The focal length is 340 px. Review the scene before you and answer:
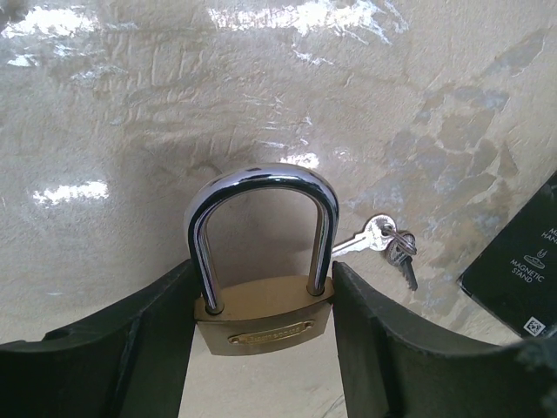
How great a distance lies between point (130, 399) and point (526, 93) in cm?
20.2

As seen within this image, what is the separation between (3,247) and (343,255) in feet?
0.468

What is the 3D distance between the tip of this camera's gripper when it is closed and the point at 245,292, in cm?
1.5

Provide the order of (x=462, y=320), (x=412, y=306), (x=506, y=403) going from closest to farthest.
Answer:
(x=506, y=403)
(x=412, y=306)
(x=462, y=320)

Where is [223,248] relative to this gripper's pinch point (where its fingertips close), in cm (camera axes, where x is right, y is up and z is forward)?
(-1.9, 0.8, 0.2)

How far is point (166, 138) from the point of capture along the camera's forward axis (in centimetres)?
12.5

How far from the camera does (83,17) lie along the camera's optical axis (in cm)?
10.3

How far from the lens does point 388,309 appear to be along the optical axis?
3.58 inches

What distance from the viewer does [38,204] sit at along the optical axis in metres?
0.122

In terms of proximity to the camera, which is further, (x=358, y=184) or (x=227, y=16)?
(x=358, y=184)

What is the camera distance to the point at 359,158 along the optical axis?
5.98 inches

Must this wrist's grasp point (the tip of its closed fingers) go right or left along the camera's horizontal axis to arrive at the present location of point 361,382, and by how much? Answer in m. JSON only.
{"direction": "right", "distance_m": 0.028}

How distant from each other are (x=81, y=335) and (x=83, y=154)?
0.073 meters

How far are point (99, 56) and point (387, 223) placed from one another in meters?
0.140

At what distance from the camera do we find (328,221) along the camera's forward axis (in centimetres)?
10.7

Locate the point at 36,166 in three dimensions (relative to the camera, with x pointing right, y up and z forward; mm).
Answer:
(-86, 16, 116)

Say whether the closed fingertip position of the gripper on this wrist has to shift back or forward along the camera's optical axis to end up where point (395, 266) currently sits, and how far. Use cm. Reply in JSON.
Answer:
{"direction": "forward", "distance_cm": 3.7}

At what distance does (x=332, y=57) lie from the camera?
0.425ft

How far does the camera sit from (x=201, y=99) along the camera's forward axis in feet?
0.403

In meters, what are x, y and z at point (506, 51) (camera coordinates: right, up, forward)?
(0.099, 0.072, 0.150)

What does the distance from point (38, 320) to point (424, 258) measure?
190 millimetres

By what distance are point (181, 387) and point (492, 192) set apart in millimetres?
179

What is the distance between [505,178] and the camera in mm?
182

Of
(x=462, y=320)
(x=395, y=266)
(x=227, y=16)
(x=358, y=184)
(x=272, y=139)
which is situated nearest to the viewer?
(x=227, y=16)

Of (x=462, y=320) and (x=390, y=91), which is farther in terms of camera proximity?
(x=462, y=320)

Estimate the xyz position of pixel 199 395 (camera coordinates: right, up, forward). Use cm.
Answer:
(-4.7, -10.2, 18.6)

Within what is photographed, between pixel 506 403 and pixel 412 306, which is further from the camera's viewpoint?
pixel 412 306
